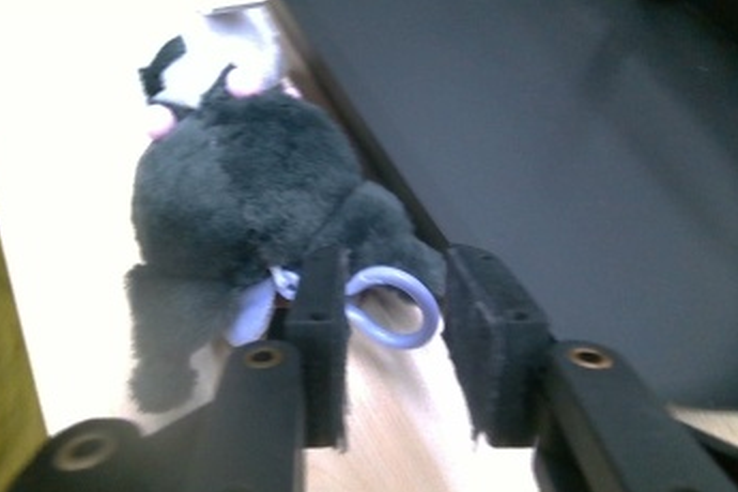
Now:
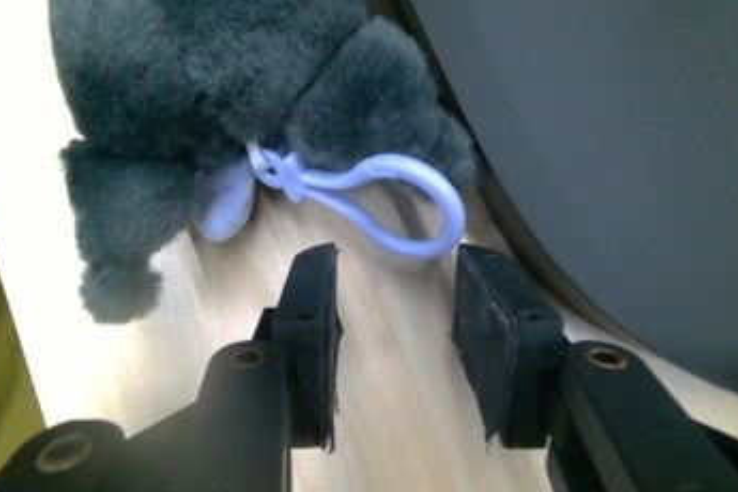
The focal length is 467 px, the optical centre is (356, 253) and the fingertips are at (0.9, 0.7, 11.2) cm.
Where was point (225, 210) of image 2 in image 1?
[250, 320]
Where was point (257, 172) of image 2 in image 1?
[280, 288]
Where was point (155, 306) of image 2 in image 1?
[189, 399]
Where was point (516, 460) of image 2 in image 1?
out of view
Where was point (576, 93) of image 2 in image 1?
[509, 217]
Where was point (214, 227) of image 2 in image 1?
[240, 335]
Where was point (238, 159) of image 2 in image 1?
[265, 280]
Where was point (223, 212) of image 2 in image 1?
[248, 322]
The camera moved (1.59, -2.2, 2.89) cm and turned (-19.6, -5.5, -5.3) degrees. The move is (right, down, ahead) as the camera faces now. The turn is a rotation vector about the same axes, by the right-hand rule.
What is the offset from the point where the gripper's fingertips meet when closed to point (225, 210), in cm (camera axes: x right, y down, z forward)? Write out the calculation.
Match in image 1: (250, 320)
Lens distortion: small
Without the rotation = (250, 320) rotated by (19.6, 5.5, 5.3) degrees = (297, 151)
Parallax in x = 297 − 225 = 72 px
Pixels from centre = 297 − 356 = -59 px
Depth = (focal length × move right − pixels from centre × move ahead) / parallax = (467 × 1.59 − (-59) × 2.89) / 72 = (742.53 − (-170.51)) / 72 = 913.04 / 72 = 12.7 cm
Right of the camera = (x − centre x) × depth / focal length = (225 − 356) × 12.7 / 467 = -3.6 cm
Down from the camera = (y − centre y) × depth / focal length = (210 − 253) × 12.7 / 467 = -1.2 cm
Offset = (right, down, depth) − fingertips = (-3.6, -1.2, 12.7) − (0.9, 0.7, 11.2) = (-4.5, -1.9, 1.5) cm
Between the fingers? no
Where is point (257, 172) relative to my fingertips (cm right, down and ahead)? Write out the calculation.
Match in image 1: (280, 288)
Lens distortion: small
Without the rotation = (280, 288) rotated by (19.6, 5.5, 5.3) degrees = (329, 120)
Parallax in x = 329 − 257 = 72 px
Pixels from centre = 329 − 356 = -27 px
Depth = (focal length × move right − pixels from centre × move ahead) / parallax = (467 × 1.59 − (-27) × 2.89) / 72 = (742.53 − (-78.03)) / 72 = 820.56 / 72 = 11.4 cm
Right of the camera = (x − centre x) × depth / focal length = (257 − 356) × 11.4 / 467 = -2.4 cm
Down from the camera = (y − centre y) × depth / focal length = (172 − 253) × 11.4 / 467 = -2.0 cm
Offset = (right, down, depth) − fingertips = (-2.4, -2.0, 11.4) − (0.9, 0.7, 11.2) = (-3.3, -2.7, 0.2) cm
Between the fingers? no
